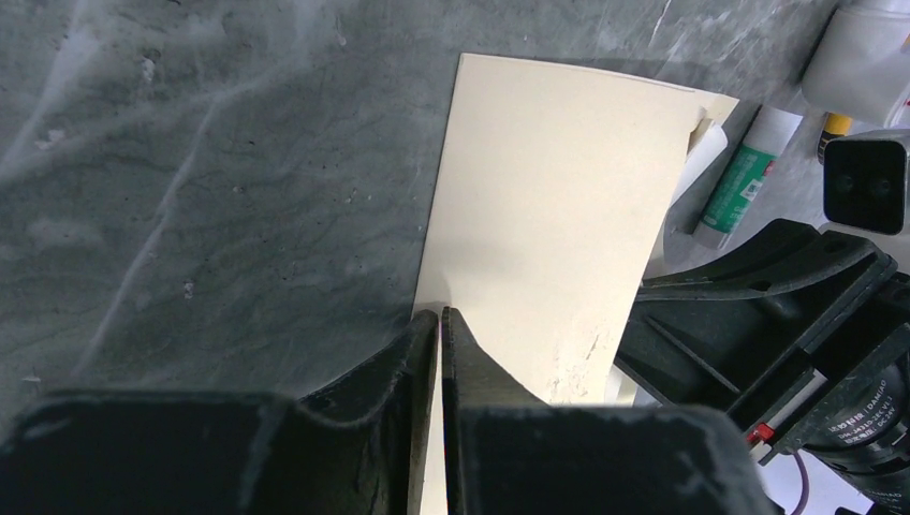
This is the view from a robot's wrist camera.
Input: Quick sanity check: is the glue stick @ column 775, row 123 closer than 4.1 inches to the end effector tips?
[1] Yes
[2] No
Output: [2] No
Input: So is the pale sheet @ column 567, row 134 left of the fingers, or right of them?
[1] left
[2] right
Output: [2] right
Input: how far ahead of the gripper tips is the pale sheet @ column 567, row 134 along its axis
[1] 2.8 inches
[2] 5.3 inches
[3] 1.5 inches
[4] 10.0 inches
Output: [3] 1.5 inches
